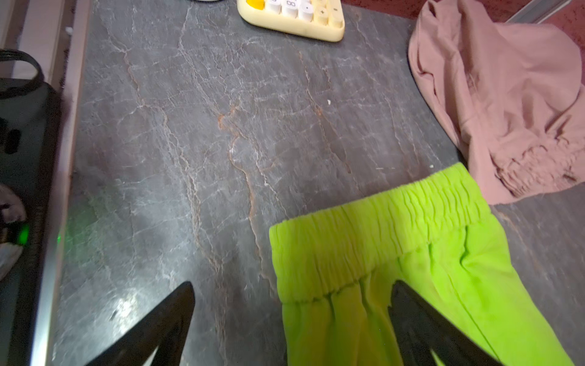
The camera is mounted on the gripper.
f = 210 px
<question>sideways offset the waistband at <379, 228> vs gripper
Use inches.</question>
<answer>Estimate: 2.7 in to the right.</answer>
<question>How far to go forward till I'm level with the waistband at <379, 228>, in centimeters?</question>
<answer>Roughly 5.8 cm ahead of the tips.</answer>
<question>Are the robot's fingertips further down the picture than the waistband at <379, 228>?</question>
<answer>Yes.</answer>
